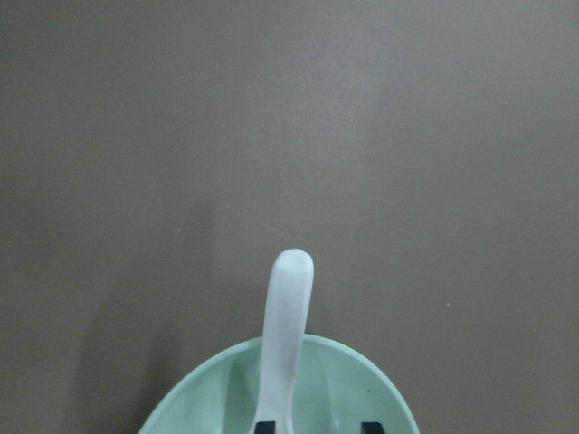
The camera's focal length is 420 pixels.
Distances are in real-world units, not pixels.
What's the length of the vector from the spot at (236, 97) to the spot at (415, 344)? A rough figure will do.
19 centimetres

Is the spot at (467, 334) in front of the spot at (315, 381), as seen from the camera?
No

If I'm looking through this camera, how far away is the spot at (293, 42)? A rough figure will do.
28 centimetres

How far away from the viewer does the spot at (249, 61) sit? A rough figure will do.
26 centimetres

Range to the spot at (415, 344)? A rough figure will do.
26 centimetres

